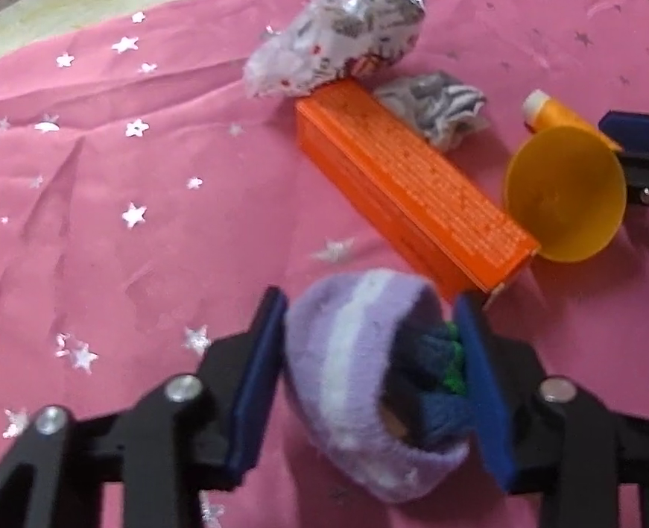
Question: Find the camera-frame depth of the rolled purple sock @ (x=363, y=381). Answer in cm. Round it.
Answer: 9

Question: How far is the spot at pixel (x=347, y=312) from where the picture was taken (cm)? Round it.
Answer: 10

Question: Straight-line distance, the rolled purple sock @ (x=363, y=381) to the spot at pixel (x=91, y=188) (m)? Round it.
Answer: 0.14

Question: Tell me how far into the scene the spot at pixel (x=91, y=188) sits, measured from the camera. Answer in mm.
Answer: 165

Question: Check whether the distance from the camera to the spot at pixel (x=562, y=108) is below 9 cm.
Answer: no

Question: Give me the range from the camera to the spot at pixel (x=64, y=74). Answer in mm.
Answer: 200

